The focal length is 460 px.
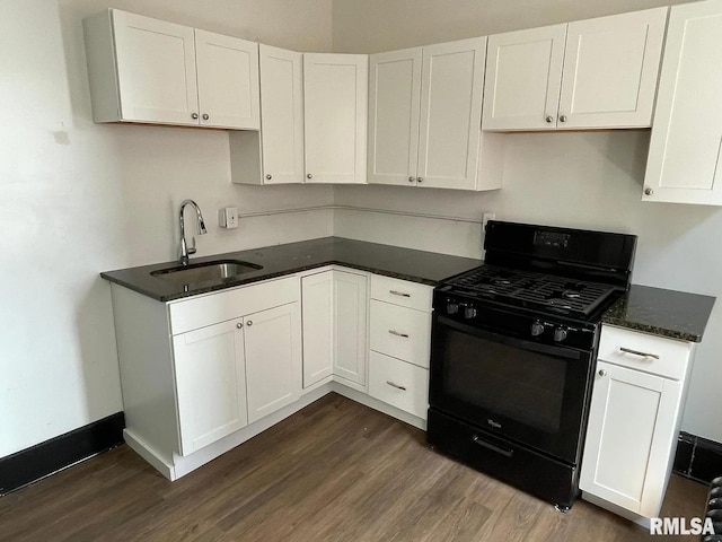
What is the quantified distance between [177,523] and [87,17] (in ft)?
7.61

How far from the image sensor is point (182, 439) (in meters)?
2.16

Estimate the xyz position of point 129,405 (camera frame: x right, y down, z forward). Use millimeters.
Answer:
(-1257, 731, 2477)

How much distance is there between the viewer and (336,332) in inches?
114

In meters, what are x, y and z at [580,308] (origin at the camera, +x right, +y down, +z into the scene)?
(0.93, 0.16, 1.94)

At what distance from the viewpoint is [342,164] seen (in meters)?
2.93

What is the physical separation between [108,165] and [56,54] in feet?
1.69

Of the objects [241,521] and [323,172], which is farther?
[323,172]

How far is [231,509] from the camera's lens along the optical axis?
81.4 inches

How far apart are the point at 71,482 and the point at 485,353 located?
2.10m

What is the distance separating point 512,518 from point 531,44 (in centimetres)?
218

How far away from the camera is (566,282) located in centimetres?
237

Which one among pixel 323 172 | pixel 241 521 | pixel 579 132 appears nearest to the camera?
pixel 241 521

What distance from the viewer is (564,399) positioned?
77.3 inches

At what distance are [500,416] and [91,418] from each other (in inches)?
82.8

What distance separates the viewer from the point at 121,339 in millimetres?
2408

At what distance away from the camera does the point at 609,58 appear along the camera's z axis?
6.49ft

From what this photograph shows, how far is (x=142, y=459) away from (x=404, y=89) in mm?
2496

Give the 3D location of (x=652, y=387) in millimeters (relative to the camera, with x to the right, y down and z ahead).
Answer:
(1149, 460, 1801)

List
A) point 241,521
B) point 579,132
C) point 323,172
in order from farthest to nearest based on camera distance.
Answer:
point 323,172
point 579,132
point 241,521

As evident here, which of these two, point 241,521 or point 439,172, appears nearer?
point 241,521

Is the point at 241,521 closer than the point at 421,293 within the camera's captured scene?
Yes

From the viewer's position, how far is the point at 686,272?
2176 millimetres
